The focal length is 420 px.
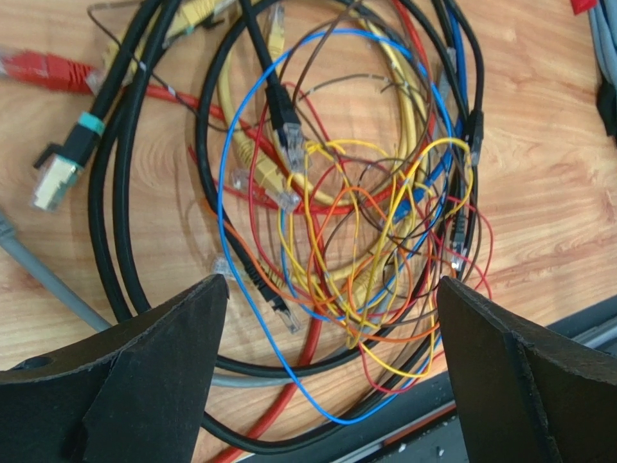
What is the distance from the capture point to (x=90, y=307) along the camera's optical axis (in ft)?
0.650

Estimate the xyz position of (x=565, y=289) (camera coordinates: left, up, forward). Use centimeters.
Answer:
(-28.0, -6.4, 43.6)

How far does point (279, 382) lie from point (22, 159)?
0.166 m

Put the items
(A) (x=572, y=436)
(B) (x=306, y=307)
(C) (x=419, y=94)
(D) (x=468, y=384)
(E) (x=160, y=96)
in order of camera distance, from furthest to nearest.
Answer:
(C) (x=419, y=94) > (B) (x=306, y=307) > (E) (x=160, y=96) > (D) (x=468, y=384) > (A) (x=572, y=436)

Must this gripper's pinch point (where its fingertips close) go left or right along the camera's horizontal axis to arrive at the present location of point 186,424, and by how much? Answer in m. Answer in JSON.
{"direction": "left", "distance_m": 0.040}

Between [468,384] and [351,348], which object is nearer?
[468,384]

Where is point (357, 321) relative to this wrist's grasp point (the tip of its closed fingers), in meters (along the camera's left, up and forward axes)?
(-0.024, -0.038, 0.121)

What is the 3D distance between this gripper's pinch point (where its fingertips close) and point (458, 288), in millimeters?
45

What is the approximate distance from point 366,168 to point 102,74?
0.165m

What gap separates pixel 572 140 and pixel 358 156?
0.322 metres

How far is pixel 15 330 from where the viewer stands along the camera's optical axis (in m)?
0.183

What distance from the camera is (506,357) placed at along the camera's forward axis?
3.40 inches

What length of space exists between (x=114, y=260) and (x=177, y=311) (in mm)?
113

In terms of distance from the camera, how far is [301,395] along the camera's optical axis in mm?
256

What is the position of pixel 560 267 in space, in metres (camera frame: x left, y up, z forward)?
(-0.273, -0.039, 0.433)

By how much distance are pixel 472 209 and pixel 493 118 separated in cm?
10.4

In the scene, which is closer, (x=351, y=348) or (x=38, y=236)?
(x=38, y=236)

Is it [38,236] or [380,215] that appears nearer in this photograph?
[38,236]

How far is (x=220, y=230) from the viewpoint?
0.213 m

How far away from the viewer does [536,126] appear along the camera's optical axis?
1.370 feet

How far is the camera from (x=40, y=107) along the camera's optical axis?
191 millimetres

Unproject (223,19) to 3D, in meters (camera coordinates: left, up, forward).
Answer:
(0.047, 0.118, 0.236)

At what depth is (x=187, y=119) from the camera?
226 millimetres

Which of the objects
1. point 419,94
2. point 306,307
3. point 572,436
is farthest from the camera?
point 419,94

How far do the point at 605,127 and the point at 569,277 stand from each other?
216 millimetres

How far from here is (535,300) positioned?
0.401 m

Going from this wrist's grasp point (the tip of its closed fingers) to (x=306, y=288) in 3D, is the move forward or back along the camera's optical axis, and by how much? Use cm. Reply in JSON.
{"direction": "forward", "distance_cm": 10.5}
